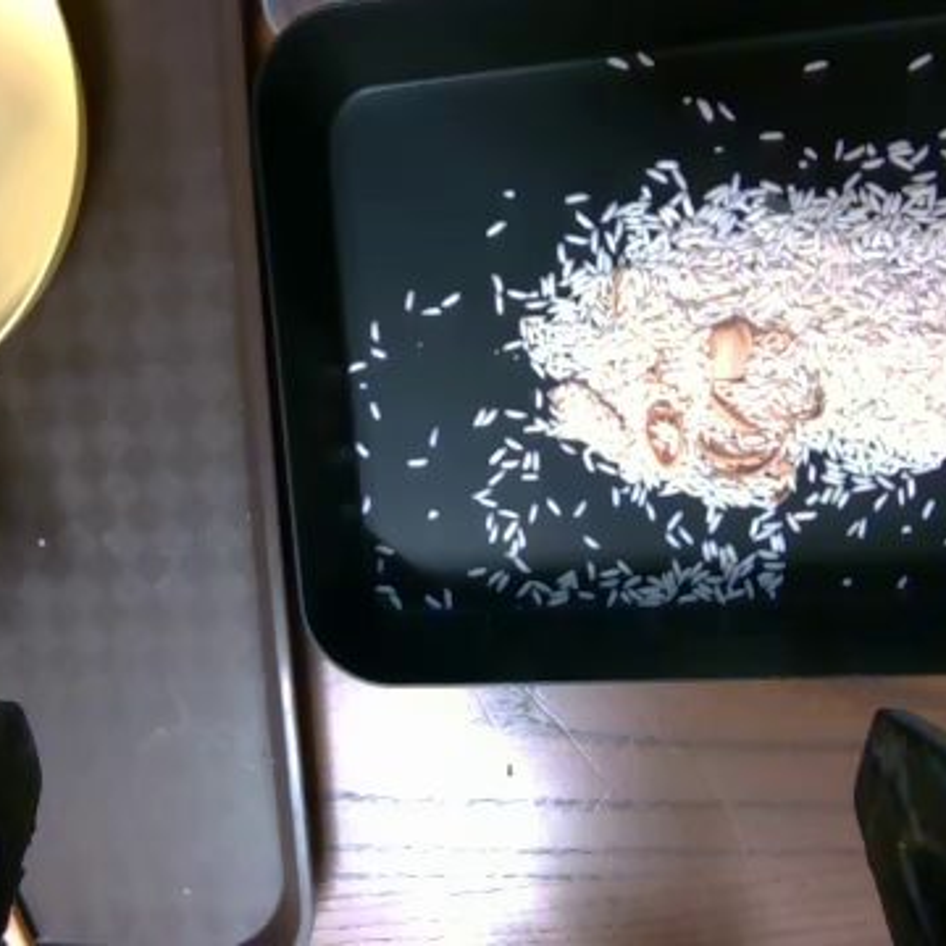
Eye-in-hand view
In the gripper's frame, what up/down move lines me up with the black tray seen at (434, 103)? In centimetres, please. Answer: up 6.5 cm
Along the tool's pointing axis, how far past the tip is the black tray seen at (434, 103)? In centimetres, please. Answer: 21.0 cm
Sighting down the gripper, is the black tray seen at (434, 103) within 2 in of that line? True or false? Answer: false
